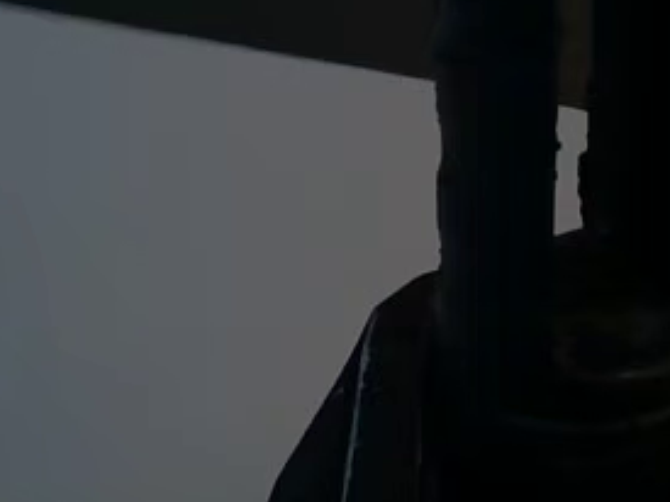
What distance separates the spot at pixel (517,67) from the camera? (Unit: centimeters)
6.4 centimeters.
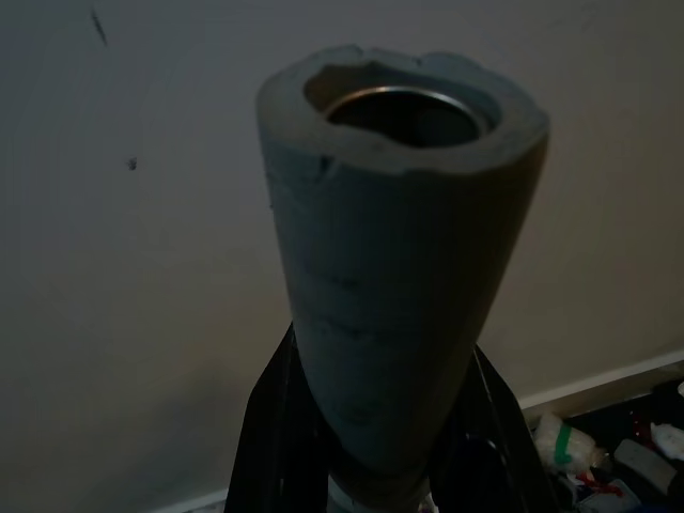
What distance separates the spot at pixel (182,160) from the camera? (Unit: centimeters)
29.0 centimeters.
